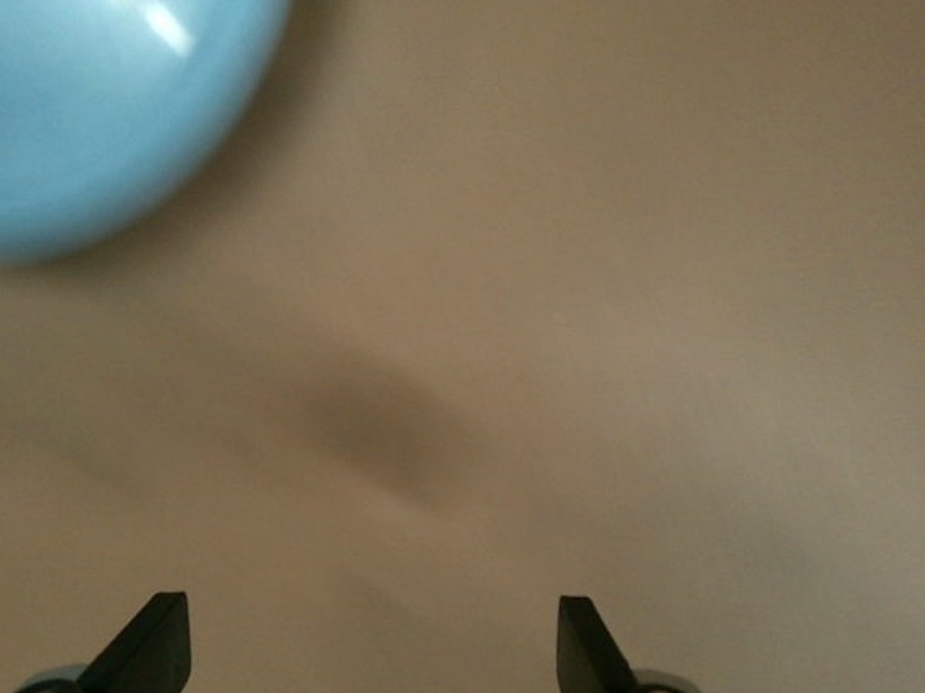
Give the horizontal offset in the image from the fingertips to the blue plate seen at (36, 113). Use m. Answer in a sentence.
=> The left-right offset of the blue plate seen at (36, 113) with respect to the end effector is 0.101 m left.
Tell me the along-axis distance from the gripper's tips to the blue plate seen at (36, 113). Use m. Answer in a sentence.
=> The axial distance from the jaws to the blue plate seen at (36, 113) is 0.032 m.
Is the blue plate seen at (36, 113) higher or lower than the gripper's aim point in the wrist camera, and by what distance? Use m. Answer in a sentence.
=> The TCP, moving up or down in the tool frame to center on the blue plate seen at (36, 113), needs to go 0.143 m up.
